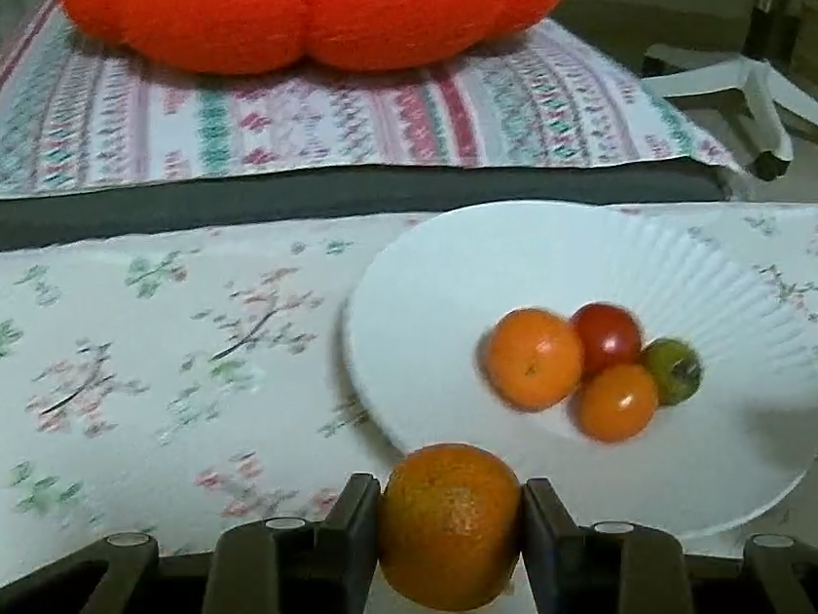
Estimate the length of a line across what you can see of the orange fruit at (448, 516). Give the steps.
True span ≈ 3.5 cm
Edge pixels: (444, 610), (452, 444)
Span in pixels = √((452 - 444)² + (610 - 444)²) = 166 px
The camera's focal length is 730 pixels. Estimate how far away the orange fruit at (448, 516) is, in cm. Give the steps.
Depth = focal length · true span / span in pixels = 730 · 3.5 / 166 = 15.4 cm
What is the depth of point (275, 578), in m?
0.09
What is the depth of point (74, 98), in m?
0.40
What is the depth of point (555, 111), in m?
0.46
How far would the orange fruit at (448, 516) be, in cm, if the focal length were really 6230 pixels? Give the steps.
Depth = focal length · true span / span in pixels = 6230 · 3.5 / 166 = 131.4 cm
